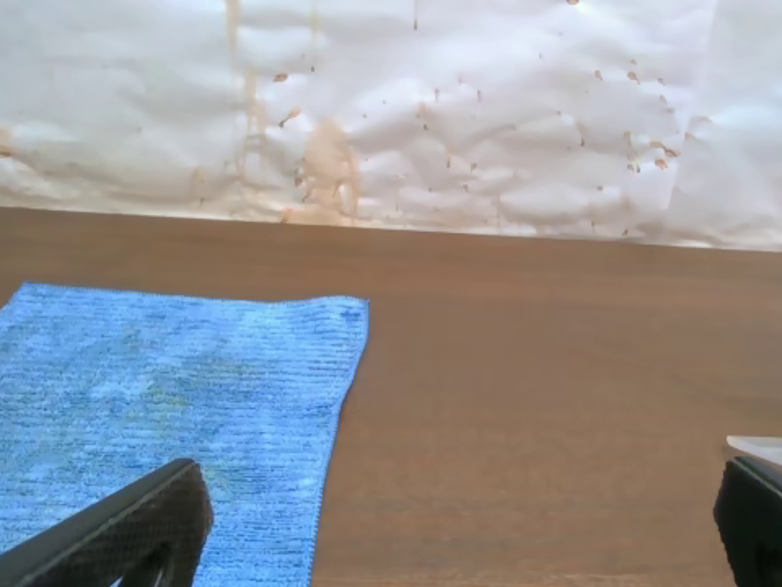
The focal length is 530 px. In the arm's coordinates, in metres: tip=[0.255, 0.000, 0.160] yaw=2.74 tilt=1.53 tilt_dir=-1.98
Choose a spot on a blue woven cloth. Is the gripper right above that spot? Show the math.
Blue woven cloth: pixel (105, 382)
Where the gripper would land: below the image
Offset right in the image ≈ -0.234 m
Offset up in the image ≈ 0.198 m
Image right, in the arm's axes = (cos(yaw), sin(yaw)) = (cos(2.74), sin(2.74)) = (-0.920, 0.391)
Image up, in the arm's axes = (-sin(yaw), cos(yaw)) = (-0.391, -0.920)
Move = offset right × image right + offset up × image up = -0.234 × (-0.920, 0.391) + 0.198 × (-0.391, -0.920) = (0.138, -0.274) m
Goal = tip + move = (0.255, 0.000) + (0.138, -0.274) = (0.393, -0.274) m
Distance to move = √(0.138² + (-0.274)²) = 0.307 m
Lined up (within 0.02 m)? 0.307 ≥ 0.02, so no
